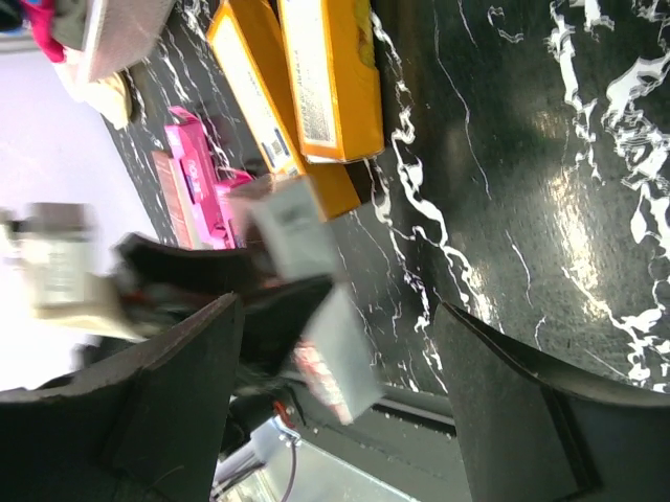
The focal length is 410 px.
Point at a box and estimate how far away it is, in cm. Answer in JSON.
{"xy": [329, 46], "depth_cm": 24.9}
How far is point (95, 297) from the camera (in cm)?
19.4
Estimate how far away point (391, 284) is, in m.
0.362
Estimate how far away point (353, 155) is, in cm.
28.2
